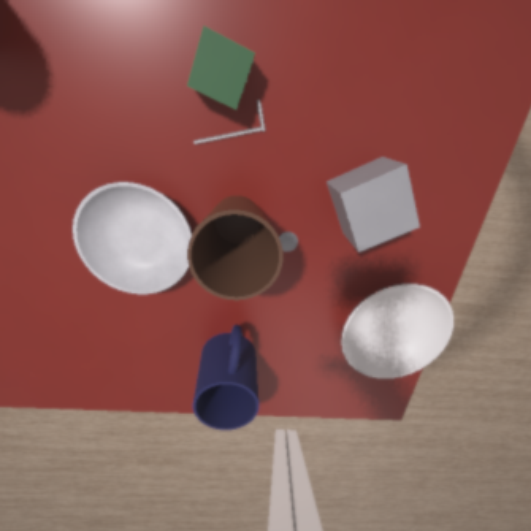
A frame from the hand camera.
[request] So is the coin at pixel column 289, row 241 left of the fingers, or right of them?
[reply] Right.
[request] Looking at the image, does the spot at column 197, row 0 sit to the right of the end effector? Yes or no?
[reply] No.
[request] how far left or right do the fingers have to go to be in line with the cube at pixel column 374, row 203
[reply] Right by 9.3 cm.
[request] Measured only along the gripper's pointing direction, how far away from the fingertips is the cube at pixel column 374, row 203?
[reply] 22.7 cm.
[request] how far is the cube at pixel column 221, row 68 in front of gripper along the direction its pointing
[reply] 23.8 cm.
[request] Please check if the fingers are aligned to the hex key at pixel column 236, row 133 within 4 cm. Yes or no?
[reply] No.
